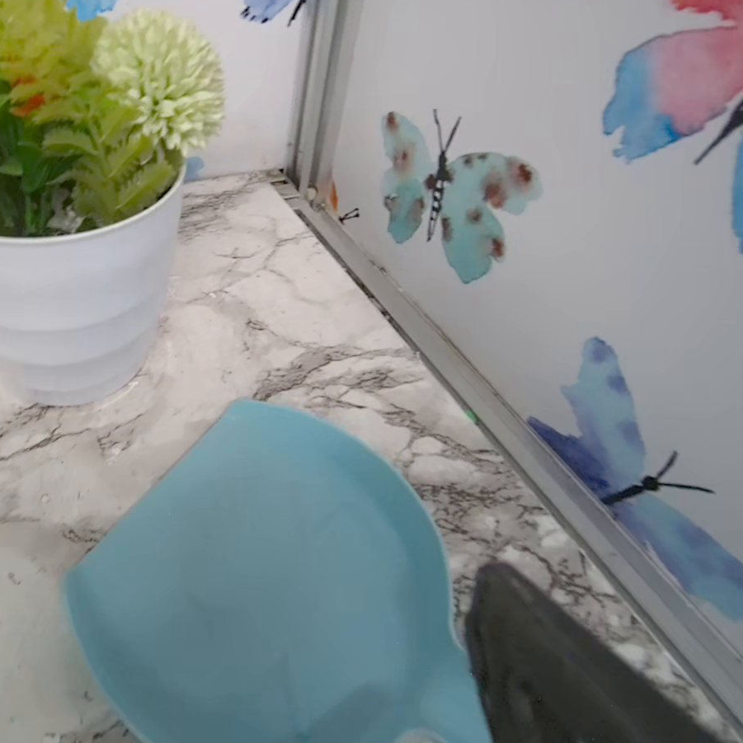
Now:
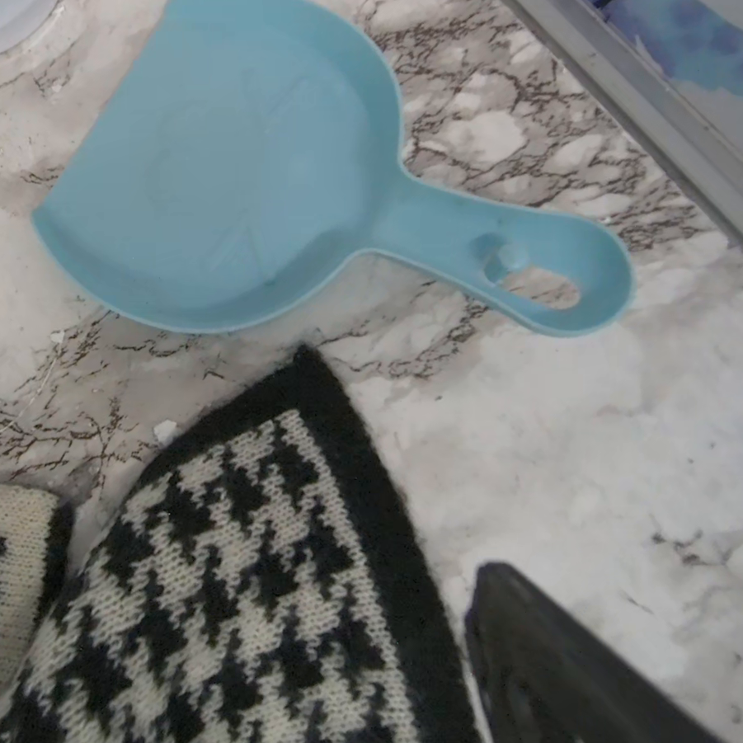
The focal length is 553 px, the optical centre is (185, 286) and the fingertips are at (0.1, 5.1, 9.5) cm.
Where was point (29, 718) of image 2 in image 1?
out of view
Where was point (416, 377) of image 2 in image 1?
out of view
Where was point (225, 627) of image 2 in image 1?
out of view
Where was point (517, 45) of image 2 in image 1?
[544, 529]
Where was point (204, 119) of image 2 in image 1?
[250, 522]
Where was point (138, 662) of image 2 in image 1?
out of view
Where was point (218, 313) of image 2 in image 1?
out of view
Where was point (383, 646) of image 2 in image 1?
out of view
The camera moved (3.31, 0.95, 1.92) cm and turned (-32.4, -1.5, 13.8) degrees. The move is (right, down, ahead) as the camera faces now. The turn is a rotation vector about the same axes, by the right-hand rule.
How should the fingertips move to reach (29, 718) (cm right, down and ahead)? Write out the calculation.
Match in image 1: out of view, so can't triangulate
Estimated depth ≈ 14.8 cm
Right of the camera ≈ -4.2 cm
Down from the camera ≈ 10.8 cm
Offset = (right, down, depth) - fingertips = (-4.2, 10.8, 14.8) - (0.1, 5.1, 9.5) = (-4.3, 5.7, 5.3) cm
Between the fingers? no
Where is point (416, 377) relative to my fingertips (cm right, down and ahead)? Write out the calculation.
Match in image 1: out of view, so can't triangulate
Estimated depth ≈ 20.4 cm
Right of the camera ≈ 8.5 cm
Down from the camera ≈ 3.1 cm
Offset = (right, down, depth) - fingertips = (8.5, 3.1, 20.4) - (0.1, 5.1, 9.5) = (8.4, -2.0, 10.9) cm
Between the fingers? no
